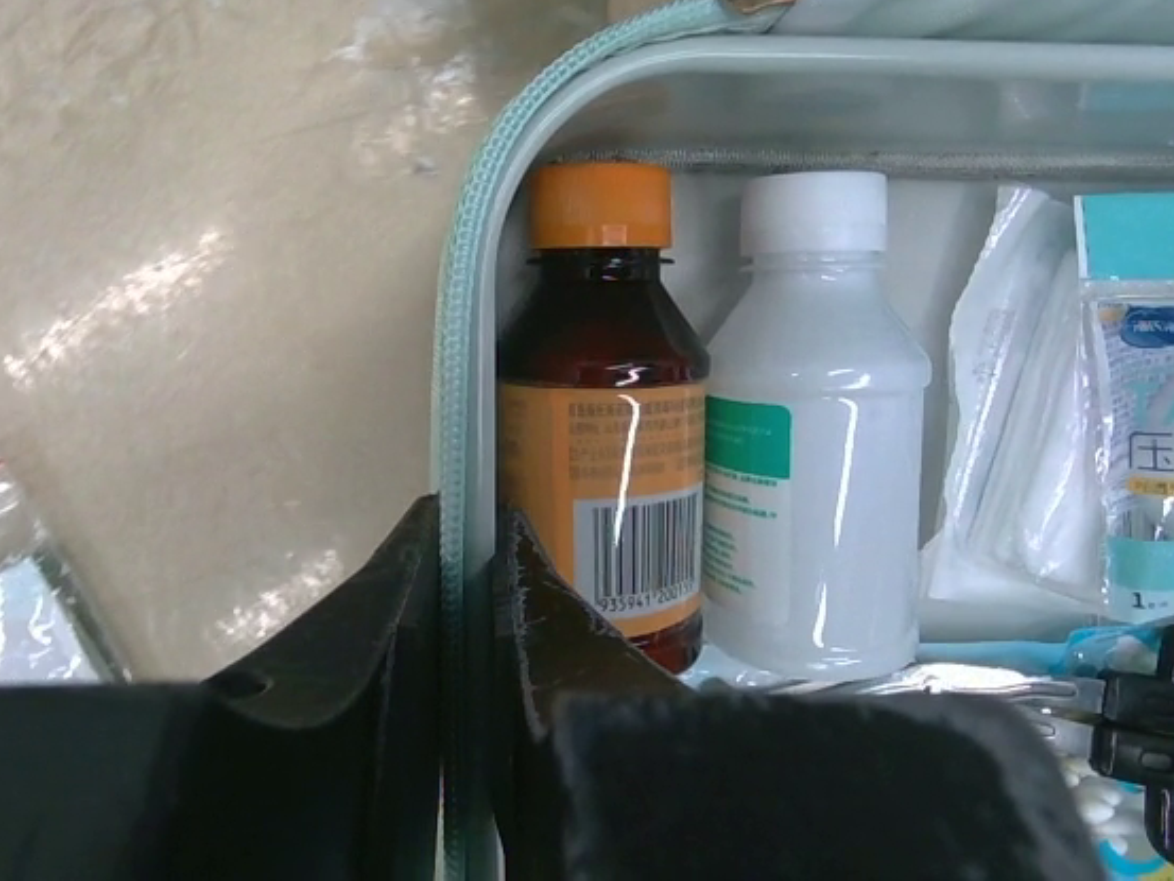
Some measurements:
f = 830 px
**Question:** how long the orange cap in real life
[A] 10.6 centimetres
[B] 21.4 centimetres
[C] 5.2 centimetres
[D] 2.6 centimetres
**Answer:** [D] 2.6 centimetres

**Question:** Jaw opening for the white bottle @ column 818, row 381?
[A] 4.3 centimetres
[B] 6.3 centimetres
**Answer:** [A] 4.3 centimetres

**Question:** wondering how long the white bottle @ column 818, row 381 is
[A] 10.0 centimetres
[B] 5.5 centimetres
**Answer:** [A] 10.0 centimetres

